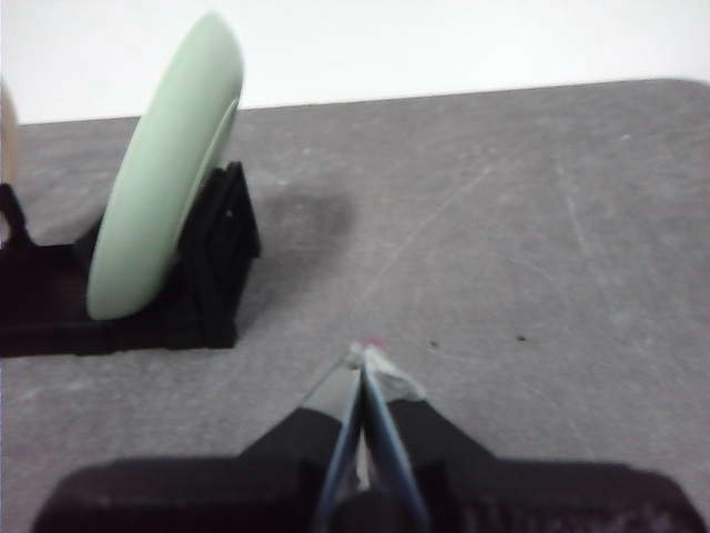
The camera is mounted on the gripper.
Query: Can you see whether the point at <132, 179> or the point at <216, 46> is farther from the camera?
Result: The point at <216, 46>
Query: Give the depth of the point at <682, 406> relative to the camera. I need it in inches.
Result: Roughly 10.1 in
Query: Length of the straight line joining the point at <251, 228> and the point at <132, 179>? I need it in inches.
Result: Roughly 6.9 in
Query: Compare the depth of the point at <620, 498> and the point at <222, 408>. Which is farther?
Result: The point at <222, 408>
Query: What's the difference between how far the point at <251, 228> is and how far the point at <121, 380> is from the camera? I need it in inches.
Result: Roughly 3.7 in
